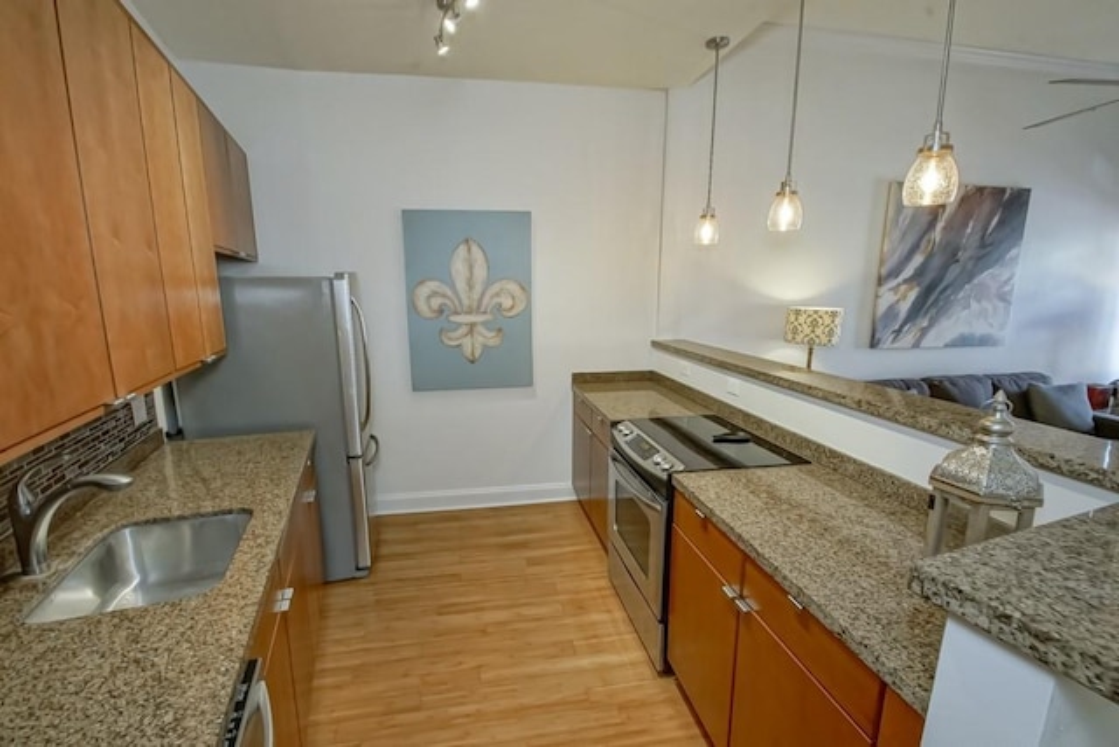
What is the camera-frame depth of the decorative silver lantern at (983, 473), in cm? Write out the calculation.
Opposite edges: (1002, 391), (927, 555)
Physical span parallel to the image plane ≈ 36.6 cm
Span in the image = √((1002 - 927)² + (555 - 391)²) = 180 px
Focal length ≈ 490 px
Distance from the camera = focal length · physical span / span in the image = 490 · 36.6 / 180 = 99.6 cm
